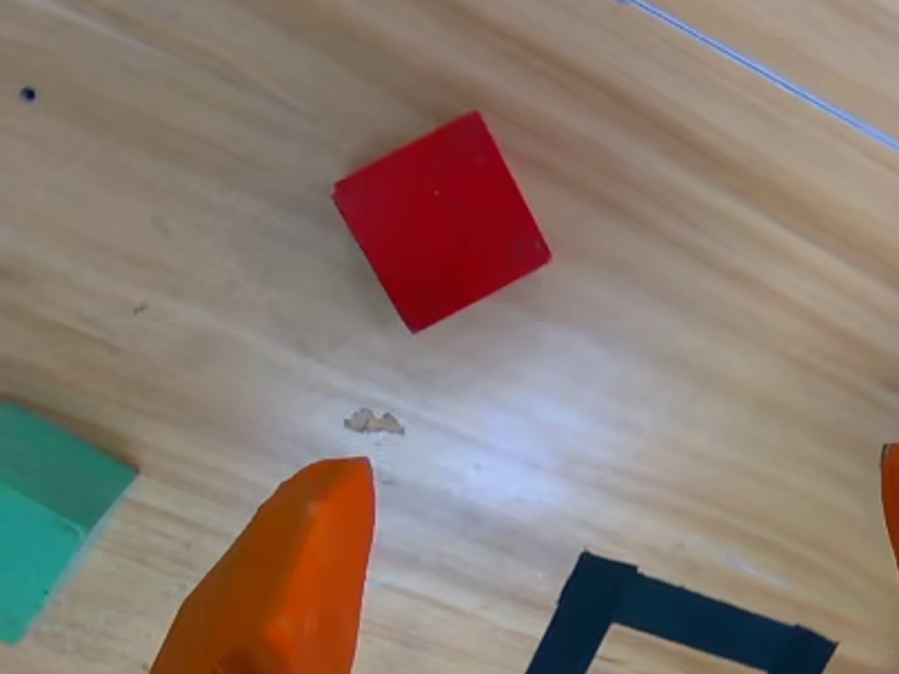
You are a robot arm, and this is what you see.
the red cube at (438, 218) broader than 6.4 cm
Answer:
No
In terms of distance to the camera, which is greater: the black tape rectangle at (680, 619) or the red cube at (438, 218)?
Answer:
The black tape rectangle
